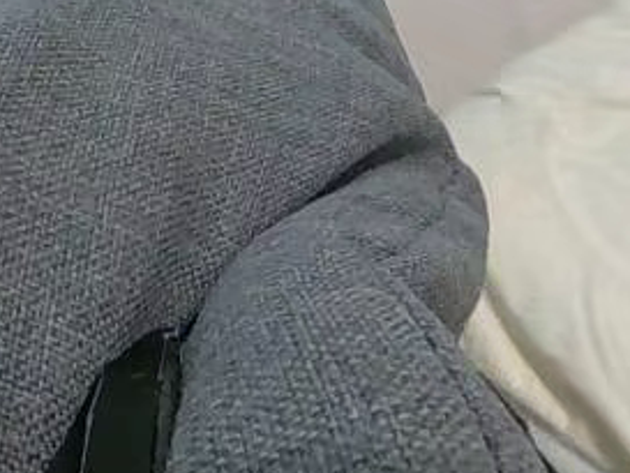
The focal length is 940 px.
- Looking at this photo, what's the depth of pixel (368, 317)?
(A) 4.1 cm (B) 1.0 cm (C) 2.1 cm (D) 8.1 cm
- (D)
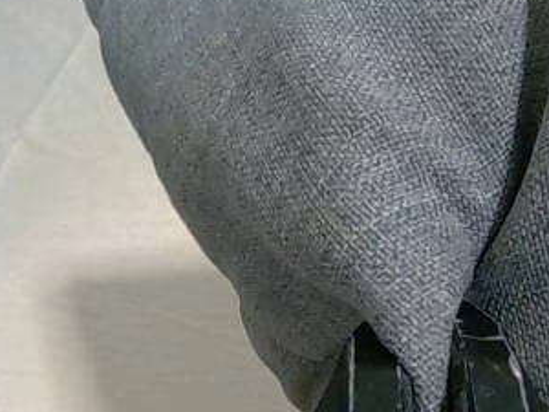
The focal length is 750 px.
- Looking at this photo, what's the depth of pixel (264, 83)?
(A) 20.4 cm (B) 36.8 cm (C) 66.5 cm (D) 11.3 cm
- (D)
